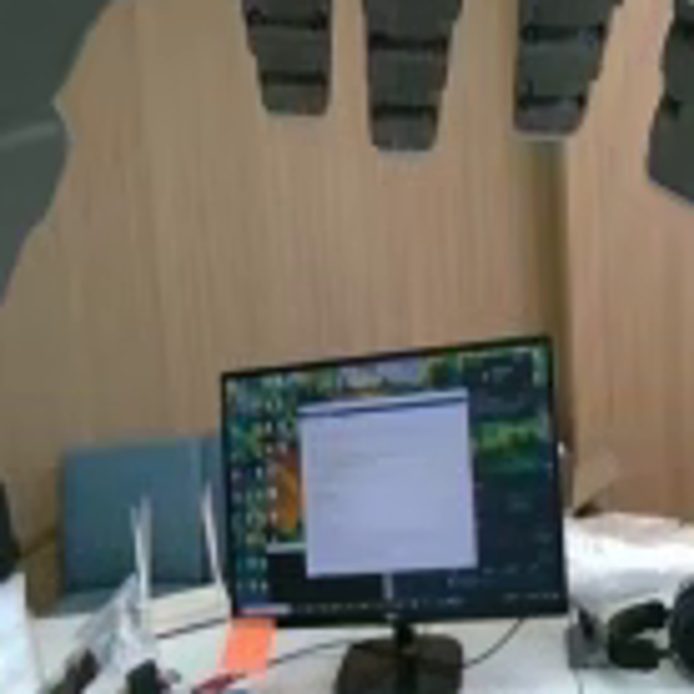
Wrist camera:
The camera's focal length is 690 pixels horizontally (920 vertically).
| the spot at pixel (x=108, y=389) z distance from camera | 301.1 cm |
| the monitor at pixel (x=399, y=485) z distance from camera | 109.4 cm |
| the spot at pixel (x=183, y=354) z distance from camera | 298.0 cm |
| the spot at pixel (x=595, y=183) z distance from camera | 256.2 cm |
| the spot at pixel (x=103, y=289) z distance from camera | 299.8 cm |
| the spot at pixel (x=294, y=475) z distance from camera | 113.7 cm |
